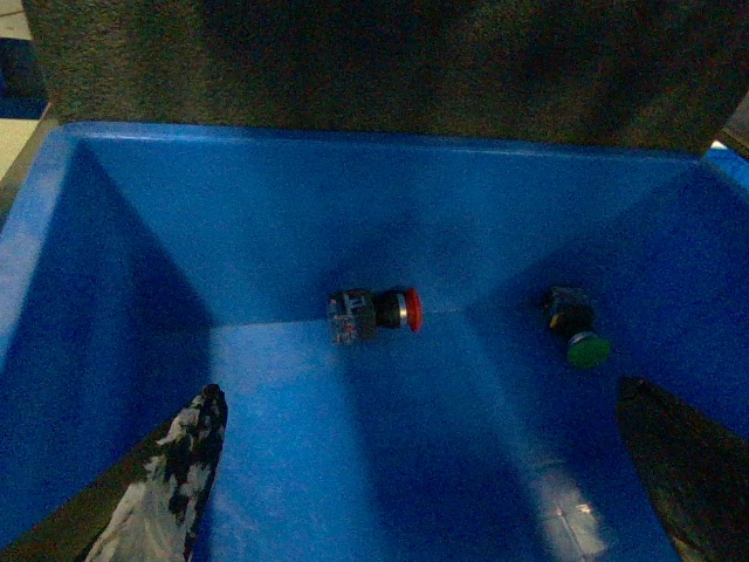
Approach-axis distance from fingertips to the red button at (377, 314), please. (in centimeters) 24.9 cm forward.
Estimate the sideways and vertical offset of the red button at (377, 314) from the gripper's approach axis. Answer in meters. Shift 0.013 m to the left and 0.143 m down.
